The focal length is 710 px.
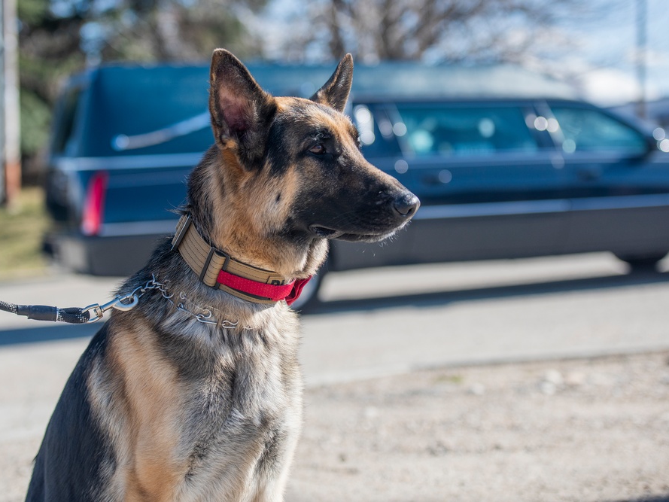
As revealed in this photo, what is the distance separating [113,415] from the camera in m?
2.19

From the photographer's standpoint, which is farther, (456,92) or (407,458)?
(456,92)

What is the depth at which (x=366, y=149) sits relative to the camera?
7.11 m

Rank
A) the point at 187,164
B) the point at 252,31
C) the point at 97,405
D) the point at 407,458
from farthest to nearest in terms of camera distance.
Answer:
the point at 252,31
the point at 187,164
the point at 407,458
the point at 97,405

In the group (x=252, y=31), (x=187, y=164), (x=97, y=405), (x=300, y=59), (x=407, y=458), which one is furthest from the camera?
(x=252, y=31)

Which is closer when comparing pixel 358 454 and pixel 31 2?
pixel 358 454

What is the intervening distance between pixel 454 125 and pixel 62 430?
20.1 ft

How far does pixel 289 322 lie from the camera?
2561 millimetres

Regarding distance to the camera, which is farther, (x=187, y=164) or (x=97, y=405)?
(x=187, y=164)

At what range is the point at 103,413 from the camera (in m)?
2.20

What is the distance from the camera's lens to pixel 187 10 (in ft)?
79.1

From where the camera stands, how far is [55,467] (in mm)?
2226

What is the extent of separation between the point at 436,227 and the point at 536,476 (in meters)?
4.18

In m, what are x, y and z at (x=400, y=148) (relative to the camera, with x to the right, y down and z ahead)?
(0.68, -1.04, 7.22)

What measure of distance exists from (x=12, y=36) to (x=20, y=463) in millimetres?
15632

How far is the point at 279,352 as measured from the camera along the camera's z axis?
7.90 feet

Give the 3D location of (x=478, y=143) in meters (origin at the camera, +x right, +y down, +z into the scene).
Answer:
(1.55, -1.16, 7.65)

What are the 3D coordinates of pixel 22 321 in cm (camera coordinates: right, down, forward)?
(-327, 74, 742)

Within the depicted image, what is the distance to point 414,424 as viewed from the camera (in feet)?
12.9

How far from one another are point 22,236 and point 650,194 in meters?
11.5

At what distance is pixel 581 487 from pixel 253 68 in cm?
547

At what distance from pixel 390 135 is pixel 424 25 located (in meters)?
12.7

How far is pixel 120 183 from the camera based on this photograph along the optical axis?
6.68 m
